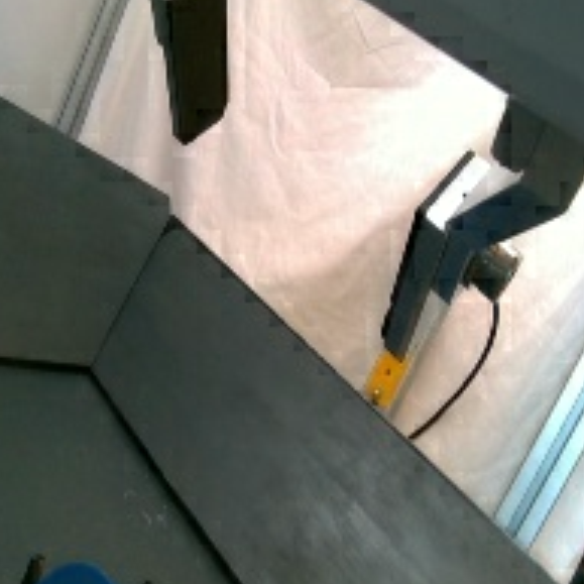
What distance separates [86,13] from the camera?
961 mm

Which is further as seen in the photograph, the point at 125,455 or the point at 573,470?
the point at 573,470

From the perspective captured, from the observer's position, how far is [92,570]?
158 mm

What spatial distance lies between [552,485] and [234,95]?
615mm

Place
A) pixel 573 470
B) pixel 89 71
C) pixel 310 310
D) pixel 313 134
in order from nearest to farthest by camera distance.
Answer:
pixel 573 470 < pixel 310 310 < pixel 313 134 < pixel 89 71

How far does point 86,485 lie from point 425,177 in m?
0.482

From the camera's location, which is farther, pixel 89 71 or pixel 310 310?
pixel 89 71

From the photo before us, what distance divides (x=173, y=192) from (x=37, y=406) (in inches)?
16.78

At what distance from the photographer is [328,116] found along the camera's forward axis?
0.730 m

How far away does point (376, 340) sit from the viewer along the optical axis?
613 mm

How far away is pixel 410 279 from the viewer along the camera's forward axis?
0.124 m

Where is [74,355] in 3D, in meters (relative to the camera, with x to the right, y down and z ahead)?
(-0.243, 0.053, 0.511)

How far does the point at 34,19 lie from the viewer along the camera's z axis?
2.926 feet

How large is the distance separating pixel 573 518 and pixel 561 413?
8.1 centimetres

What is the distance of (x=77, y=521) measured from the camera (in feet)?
1.162

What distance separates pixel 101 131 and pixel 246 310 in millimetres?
547

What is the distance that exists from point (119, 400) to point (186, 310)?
0.121 metres

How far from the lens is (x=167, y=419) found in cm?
49.5

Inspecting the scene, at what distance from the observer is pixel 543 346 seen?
54.6 cm

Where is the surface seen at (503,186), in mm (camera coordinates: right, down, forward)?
(45, -17, 103)

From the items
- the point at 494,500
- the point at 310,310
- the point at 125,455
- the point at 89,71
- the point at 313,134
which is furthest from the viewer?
the point at 89,71

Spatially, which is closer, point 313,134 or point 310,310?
point 310,310

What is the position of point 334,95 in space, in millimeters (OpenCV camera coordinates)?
(64, -226, 737)
